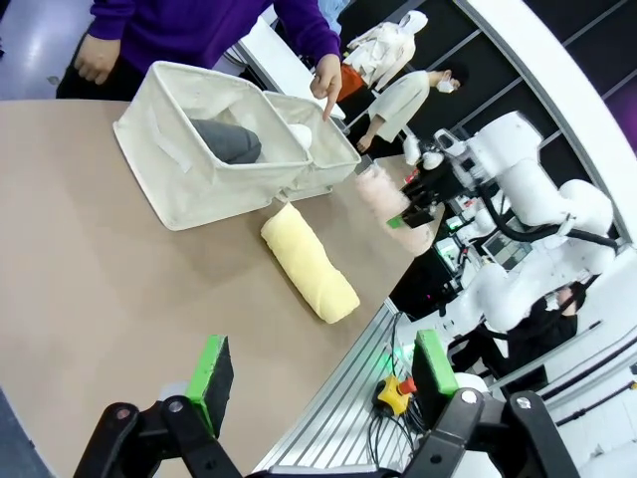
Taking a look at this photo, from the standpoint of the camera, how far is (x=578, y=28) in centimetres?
280.6

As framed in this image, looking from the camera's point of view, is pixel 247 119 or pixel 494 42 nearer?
pixel 247 119

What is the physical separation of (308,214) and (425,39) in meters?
4.008

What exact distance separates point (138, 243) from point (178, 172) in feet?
0.365

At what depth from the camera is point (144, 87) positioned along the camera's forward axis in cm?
45.1

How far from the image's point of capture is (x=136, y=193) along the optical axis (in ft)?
1.542

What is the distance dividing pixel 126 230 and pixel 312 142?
662mm

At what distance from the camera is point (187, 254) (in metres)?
0.487

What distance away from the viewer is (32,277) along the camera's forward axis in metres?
0.291

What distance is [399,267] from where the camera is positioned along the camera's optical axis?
3.486 feet

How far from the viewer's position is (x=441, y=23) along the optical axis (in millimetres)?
3584

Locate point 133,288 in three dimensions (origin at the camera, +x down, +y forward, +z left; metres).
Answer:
(0.052, 0.390, 0.219)

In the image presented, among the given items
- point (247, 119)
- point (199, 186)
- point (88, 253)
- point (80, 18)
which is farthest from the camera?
point (80, 18)

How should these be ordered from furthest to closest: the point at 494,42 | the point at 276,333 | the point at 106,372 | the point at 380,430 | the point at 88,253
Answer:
the point at 494,42, the point at 380,430, the point at 276,333, the point at 88,253, the point at 106,372

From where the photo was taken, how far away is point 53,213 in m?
0.346

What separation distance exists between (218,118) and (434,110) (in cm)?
388.2

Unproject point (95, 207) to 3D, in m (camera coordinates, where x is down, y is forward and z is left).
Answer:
(-0.047, 0.400, 0.285)

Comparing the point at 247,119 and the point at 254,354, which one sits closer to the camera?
the point at 254,354

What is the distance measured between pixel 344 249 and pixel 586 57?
4.186 metres

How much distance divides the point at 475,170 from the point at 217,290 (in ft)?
1.598

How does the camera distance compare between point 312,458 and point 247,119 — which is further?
point 247,119

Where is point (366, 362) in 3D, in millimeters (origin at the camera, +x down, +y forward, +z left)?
(317, 926, -132)

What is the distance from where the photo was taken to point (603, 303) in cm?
284.4
